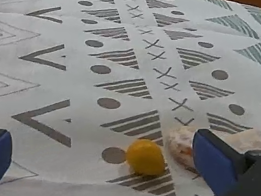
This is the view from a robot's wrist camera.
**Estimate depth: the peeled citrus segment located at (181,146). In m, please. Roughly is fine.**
Roughly 0.25 m.

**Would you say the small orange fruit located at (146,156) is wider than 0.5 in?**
yes

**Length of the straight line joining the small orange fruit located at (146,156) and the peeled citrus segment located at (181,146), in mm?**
The distance is about 35 mm.

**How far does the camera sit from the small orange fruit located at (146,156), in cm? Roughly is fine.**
Its depth is about 23 cm.

